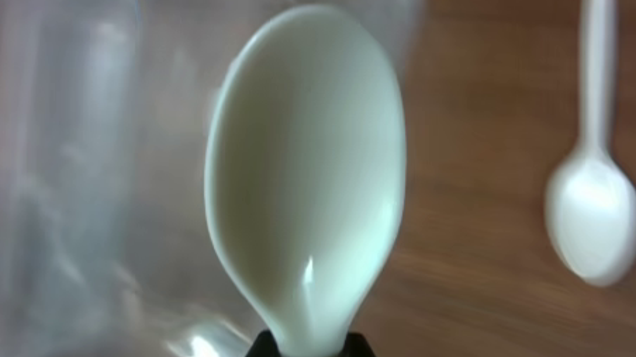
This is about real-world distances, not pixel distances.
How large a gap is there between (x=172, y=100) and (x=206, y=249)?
0.118m

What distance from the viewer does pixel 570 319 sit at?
23.7 centimetres

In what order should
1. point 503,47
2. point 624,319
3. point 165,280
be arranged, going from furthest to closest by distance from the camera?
point 165,280
point 503,47
point 624,319

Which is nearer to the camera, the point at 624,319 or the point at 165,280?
the point at 624,319

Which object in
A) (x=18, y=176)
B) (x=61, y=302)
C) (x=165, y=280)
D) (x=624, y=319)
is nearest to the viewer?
(x=624, y=319)

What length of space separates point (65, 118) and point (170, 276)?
0.176 meters

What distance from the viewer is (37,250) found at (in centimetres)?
38.5

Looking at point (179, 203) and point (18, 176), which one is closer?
point (179, 203)

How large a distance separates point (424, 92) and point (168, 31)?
0.681 feet

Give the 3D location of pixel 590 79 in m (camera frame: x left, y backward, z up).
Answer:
(-0.146, -0.246, 0.053)

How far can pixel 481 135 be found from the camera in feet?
0.864

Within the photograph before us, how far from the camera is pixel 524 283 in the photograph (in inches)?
9.73

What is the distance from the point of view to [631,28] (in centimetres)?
24.2

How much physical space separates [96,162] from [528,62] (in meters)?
0.325

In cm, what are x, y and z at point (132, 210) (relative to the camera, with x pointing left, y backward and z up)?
(14.4, -35.1, -2.5)

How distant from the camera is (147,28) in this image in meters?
0.365

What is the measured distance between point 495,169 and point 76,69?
1.141ft

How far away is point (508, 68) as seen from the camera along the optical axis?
262mm

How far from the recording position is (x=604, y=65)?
9.61 inches

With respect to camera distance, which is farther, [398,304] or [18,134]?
[18,134]

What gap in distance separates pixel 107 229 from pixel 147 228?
0.040m

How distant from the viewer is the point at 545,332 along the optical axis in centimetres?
24.1

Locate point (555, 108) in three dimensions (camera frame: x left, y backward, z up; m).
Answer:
(-0.130, -0.251, 0.038)
